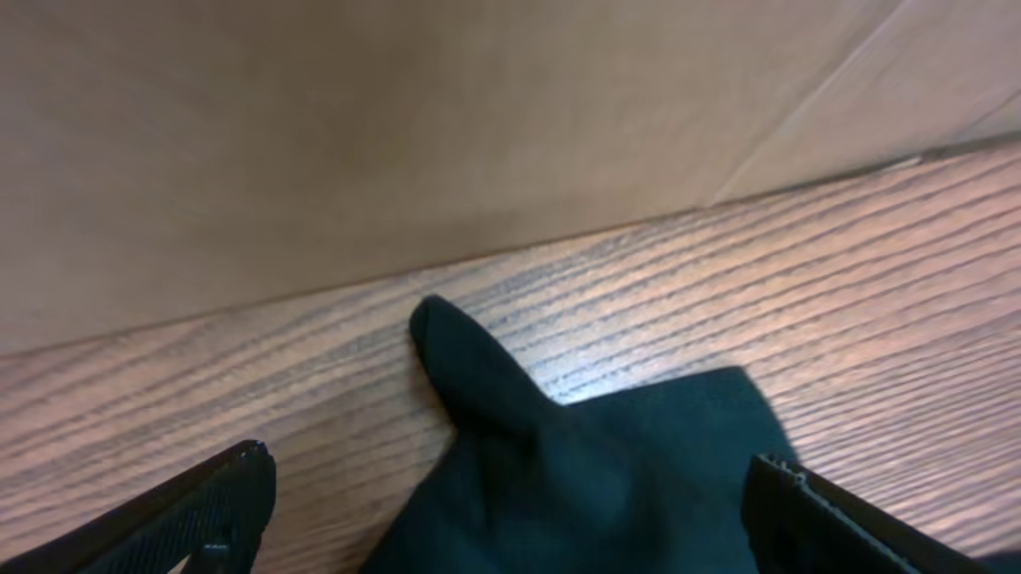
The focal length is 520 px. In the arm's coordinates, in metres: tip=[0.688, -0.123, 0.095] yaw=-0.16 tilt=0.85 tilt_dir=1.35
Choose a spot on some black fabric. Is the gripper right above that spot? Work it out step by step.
Black fabric: pixel (586, 487)
Spot straight below the gripper: (491, 486)
Gap right in the image ≈ 0.031 m
Gap up in the image ≈ 0.000 m
Image right, in the arm's axes = (cos(yaw), sin(yaw)) = (cos(-0.16), sin(-0.16)) = (0.987, -0.159)
Image up, in the arm's axes = (-sin(yaw), cos(yaw)) = (0.159, 0.987)
Move = gap right × image right + gap up × image up = 0.031 × (0.987, -0.159) + 0.000 × (0.159, 0.987) = (0.031, -0.005) m
Goal = tip + move = (0.688, -0.123) + (0.031, -0.005) = (0.719, -0.128) m
Length of the move = √(0.031² + (-0.005)²) = 0.031 m
Lined up (within 0.02 m)? 0.031 ≥ 0.02, so no
